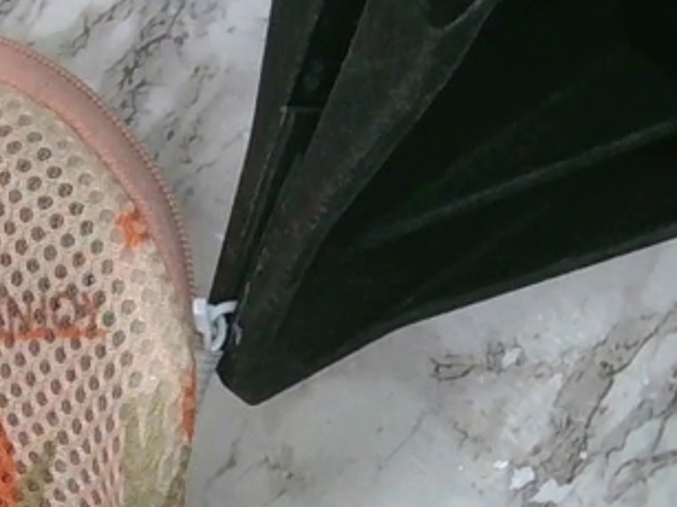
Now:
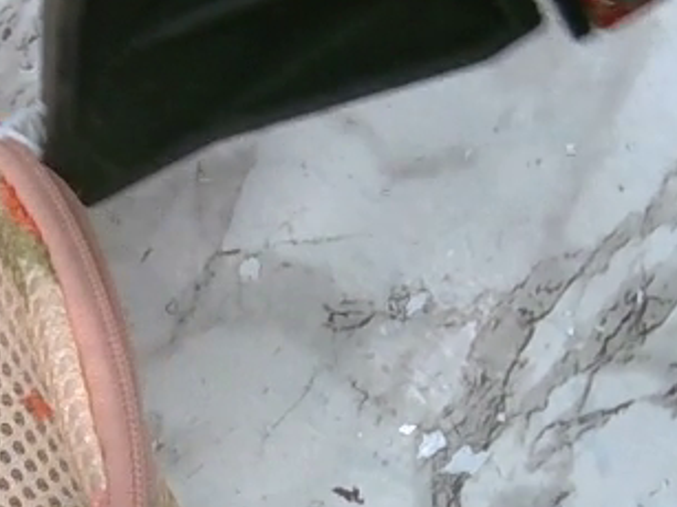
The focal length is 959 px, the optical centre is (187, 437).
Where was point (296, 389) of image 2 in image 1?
[406, 428]
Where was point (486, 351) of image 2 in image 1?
[570, 399]
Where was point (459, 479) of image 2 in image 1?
out of view
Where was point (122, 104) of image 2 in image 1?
moved
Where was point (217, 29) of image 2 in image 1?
moved
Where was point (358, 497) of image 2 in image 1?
out of view
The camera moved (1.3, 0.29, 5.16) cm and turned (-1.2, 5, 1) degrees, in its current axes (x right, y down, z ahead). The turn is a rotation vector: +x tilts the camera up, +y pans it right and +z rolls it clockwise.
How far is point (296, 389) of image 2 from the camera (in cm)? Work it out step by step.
Same point in image 1: (406, 428)
Lens distortion: small
Without the rotation = (406, 428) rotated by (1.2, -5, -1) degrees = (319, 405)
Shift in x = 319 - 296 = 23 px
Pixels from centre = 319 - 187 = 132 px
Depth = (focal length * move right - pixels from centre * move ahead) / shift = (959 * 1.3 - 132 * 5.16) / 23 = (1246.7 - 681.12) / 23 = 565.58 / 23 = 24.6 cm
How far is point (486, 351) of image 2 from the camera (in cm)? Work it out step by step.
Same point in image 1: (570, 399)
Lens distortion: small
Without the rotation = (570, 399) rotated by (1.2, -5, -1) degrees = (475, 375)
Shift in y = 375 - 351 = 24 px
Pixels from centre = 375 - 437 = -62 px
Depth = (focal length * move down - pixels from centre * move ahead) / shift = (959 * 0.29 - (-62) * 5.16) / 24 = (278.11 - (-319.92)) / 24 = 598.03 / 24 = 24.9 cm
